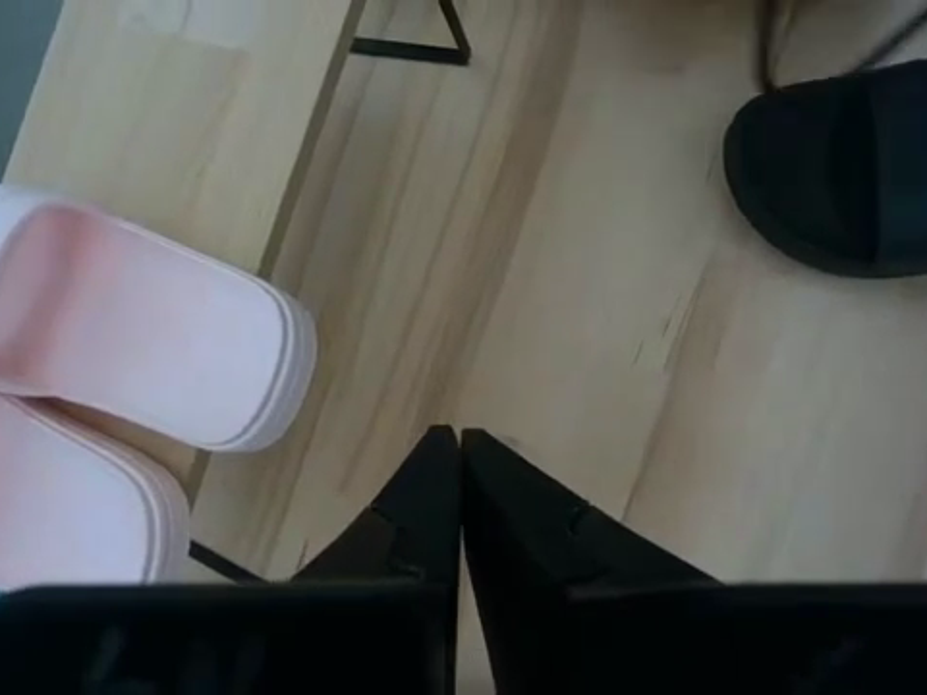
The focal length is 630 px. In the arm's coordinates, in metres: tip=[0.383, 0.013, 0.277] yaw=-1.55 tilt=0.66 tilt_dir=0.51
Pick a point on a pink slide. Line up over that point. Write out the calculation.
Pink slide: at (84, 315)
Where the gripper would land: (582, 484)
Offset right in the picture ≈ -0.205 m
Offset up in the picture ≈ 0.075 m
Picture right, in the arm's axes = (cos(yaw), sin(yaw)) = (cos(-1.55), sin(-1.55)) = (0.021, -1.000)
Picture up, in the arm's axes = (-sin(yaw), cos(yaw)) = (1.000, 0.021)
Move = offset right · picture right + offset up · picture up = -0.205 · (0.021, -1.000) + 0.075 · (1.000, 0.021) = (0.071, 0.207) m
Goal = tip + move = (0.383, 0.013) + (0.071, 0.207) = (0.454, 0.220) m
Distance to move = √(0.071² + 0.207²) = 0.219 m
Lined up to begin with (within 0.02 m)? 0.219 ≥ 0.02, so no
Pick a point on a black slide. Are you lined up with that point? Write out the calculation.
Black slide: at (870, 153)
Where the gripper would land: (582, 484)
Offset right in the picture ≈ 0.148 m
Offset up in the picture ≈ 0.154 m
Picture right, in the arm's axes = (cos(yaw), sin(yaw)) = (cos(-1.55), sin(-1.55)) = (0.021, -1.000)
Picture up, in the arm's axes = (-sin(yaw), cos(yaw)) = (1.000, 0.021)
Move = offset right · picture right + offset up · picture up = 0.148 · (0.021, -1.000) + 0.154 · (1.000, 0.021) = (0.157, -0.145) m
Goal = tip + move = (0.383, 0.013) + (0.157, -0.145) = (0.540, -0.132) m
Distance to move = √(0.157² + (-0.145)²) = 0.214 m
Lined up (within 0.02 m)? 0.214 ≥ 0.02, so no
